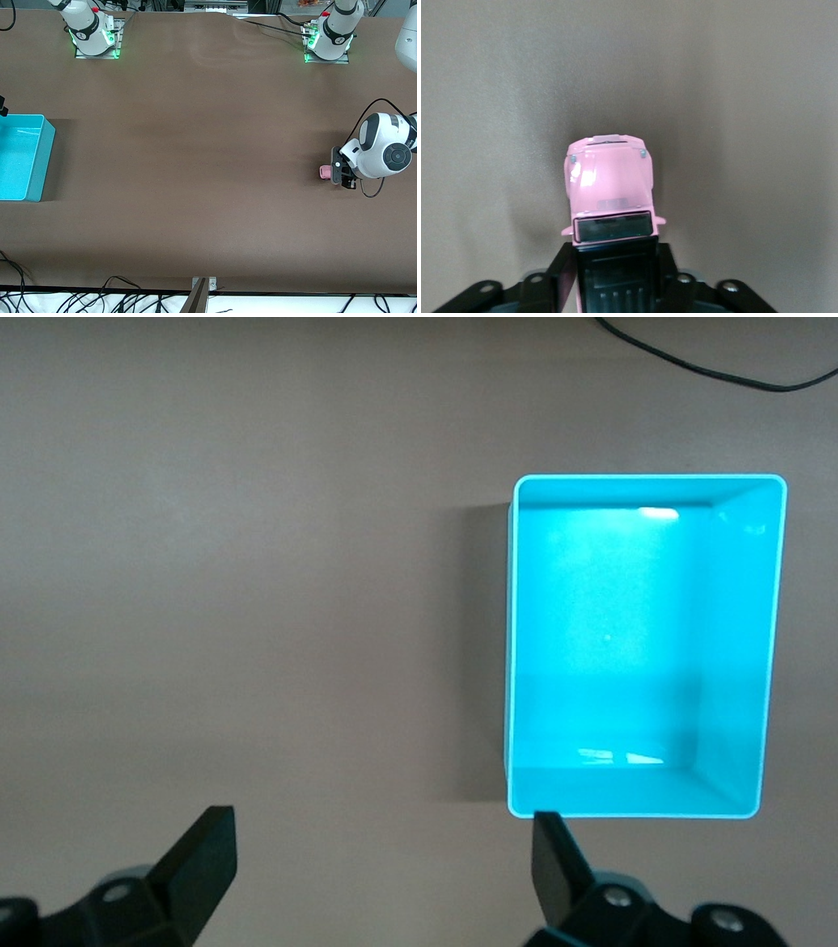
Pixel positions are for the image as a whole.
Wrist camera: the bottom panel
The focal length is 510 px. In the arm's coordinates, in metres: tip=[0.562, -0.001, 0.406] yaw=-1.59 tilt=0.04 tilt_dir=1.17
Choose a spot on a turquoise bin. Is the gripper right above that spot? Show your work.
Turquoise bin: pixel (648, 479)
Going straight down, the gripper lands at: (423, 650)
Error right in the image ~ 0.202 m
Error up in the image ~ 0.162 m
Image right, in the arm's axes = (cos(yaw), sin(yaw)) = (cos(-1.59), sin(-1.59)) = (-0.019, -1.000)
Image up, in the arm's axes = (-sin(yaw), cos(yaw)) = (1.000, -0.019)
Move = error right * image right + error up * image up = 0.202 * (-0.019, -1.000) + 0.162 * (1.000, -0.019) = (0.158, -0.205) m
New position = tip + move = (0.562, -0.001) + (0.158, -0.205) = (0.720, -0.206) m
Length of the move = sqrt(0.158**2 + (-0.205)**2) = 0.259 m
Lined up (within 0.02 m)? 0.259 >= 0.02, so no
